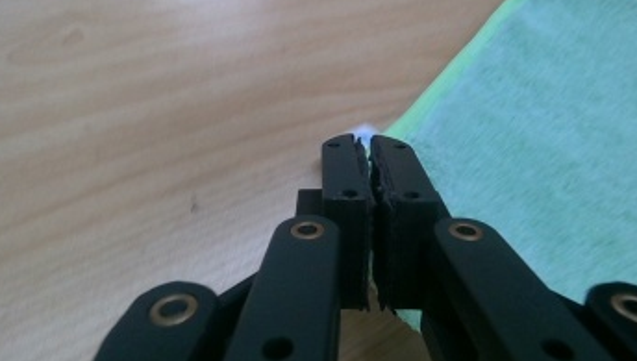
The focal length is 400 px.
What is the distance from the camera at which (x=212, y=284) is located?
0.125m

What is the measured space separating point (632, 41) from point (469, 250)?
216mm

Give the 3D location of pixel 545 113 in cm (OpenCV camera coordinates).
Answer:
(10.1, -3.0, 17.3)

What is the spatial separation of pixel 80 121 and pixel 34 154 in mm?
18

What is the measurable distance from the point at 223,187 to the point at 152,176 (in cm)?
2.4

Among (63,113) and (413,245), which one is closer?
(413,245)

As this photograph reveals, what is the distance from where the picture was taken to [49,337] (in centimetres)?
11.4

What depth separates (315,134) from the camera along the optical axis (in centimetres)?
15.6

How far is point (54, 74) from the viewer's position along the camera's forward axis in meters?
0.155

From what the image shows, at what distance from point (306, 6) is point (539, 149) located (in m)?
0.123

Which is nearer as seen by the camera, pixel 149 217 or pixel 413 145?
pixel 149 217

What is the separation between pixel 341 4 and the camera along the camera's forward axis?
0.193 m

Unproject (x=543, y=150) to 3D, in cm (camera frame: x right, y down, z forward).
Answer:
(9.4, -1.2, 16.3)

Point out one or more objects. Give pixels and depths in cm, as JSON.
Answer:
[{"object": "towel", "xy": [593, 121], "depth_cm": 17.5}]

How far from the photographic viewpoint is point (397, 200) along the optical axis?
8.3 cm

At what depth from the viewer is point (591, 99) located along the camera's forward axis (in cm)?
18.2

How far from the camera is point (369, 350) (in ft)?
0.397

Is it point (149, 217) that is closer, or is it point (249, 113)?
point (149, 217)
